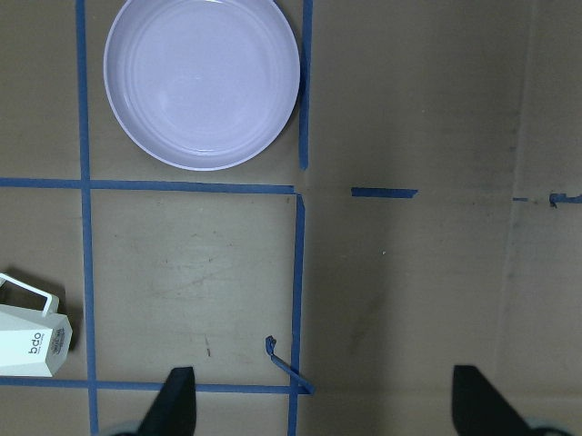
Which way is the cup at column 27, row 341 from the fingertips, left or right, and how far? Roughly is fine.
left by 29 cm

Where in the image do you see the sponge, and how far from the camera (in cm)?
I can't see the sponge here.

